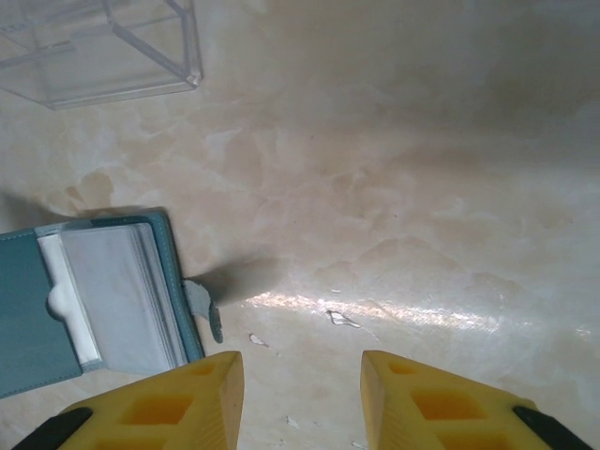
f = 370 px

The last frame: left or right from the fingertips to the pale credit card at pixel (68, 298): Left
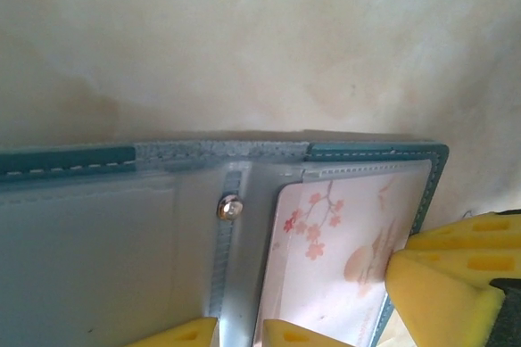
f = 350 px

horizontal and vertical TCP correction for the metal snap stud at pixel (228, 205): Left 0.3 cm; up 3.7 cm
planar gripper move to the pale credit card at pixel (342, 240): Right 2.9 cm; up 1.8 cm
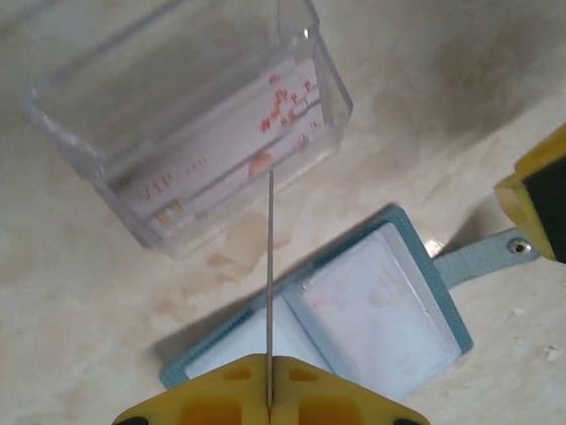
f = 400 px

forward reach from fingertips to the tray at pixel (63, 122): 12.0 cm
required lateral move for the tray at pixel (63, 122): Left
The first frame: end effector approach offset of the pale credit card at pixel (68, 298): 12.5 cm
